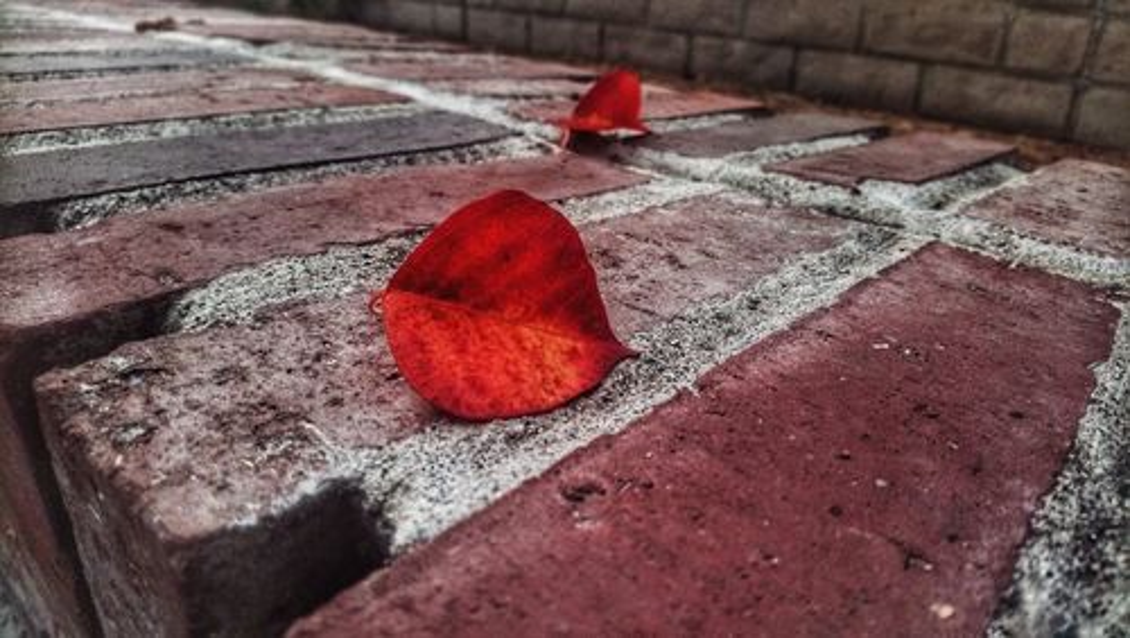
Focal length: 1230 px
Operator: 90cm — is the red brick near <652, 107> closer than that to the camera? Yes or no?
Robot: yes
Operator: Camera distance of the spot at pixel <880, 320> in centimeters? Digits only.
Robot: 41.4
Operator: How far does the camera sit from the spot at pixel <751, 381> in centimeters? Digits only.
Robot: 38.0
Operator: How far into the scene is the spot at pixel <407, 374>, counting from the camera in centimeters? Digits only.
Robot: 36.3
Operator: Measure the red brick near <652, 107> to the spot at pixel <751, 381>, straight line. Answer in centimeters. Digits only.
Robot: 33.0
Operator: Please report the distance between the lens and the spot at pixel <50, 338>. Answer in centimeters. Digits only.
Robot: 38.0
